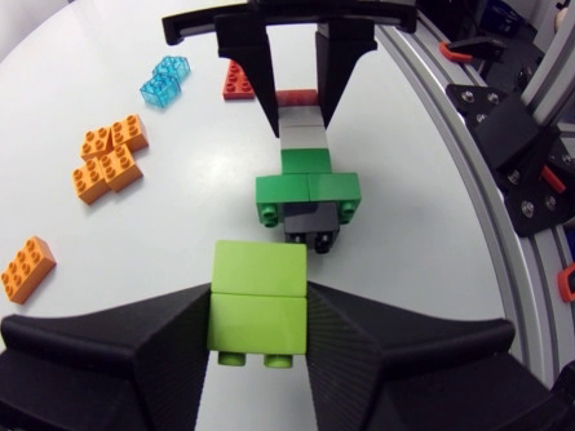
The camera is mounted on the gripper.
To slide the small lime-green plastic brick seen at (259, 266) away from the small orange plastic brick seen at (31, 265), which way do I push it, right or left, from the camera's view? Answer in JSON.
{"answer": "right"}

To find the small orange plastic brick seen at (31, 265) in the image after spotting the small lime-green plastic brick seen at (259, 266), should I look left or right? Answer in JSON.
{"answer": "left"}

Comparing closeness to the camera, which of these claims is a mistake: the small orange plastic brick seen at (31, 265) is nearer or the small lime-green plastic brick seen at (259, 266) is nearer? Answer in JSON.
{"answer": "the small orange plastic brick is nearer"}

